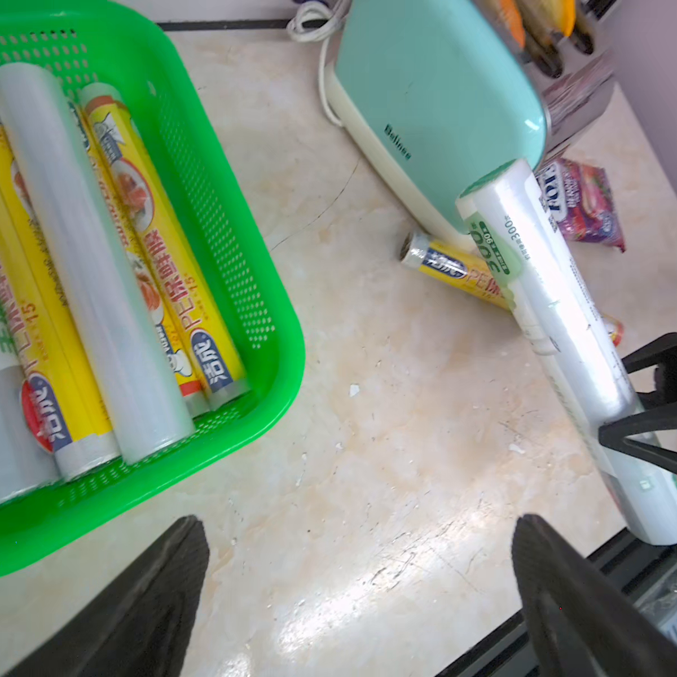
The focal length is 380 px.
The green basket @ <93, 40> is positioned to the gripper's left.
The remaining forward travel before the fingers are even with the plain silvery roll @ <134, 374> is 0.16 m.
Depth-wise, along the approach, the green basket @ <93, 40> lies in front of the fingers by 0.34 m.
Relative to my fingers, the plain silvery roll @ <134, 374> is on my left.
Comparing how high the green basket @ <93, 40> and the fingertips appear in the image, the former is higher.
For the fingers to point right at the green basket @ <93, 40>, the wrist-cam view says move up.
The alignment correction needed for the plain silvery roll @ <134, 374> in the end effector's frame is 0.15 m to the left and 0.06 m down.
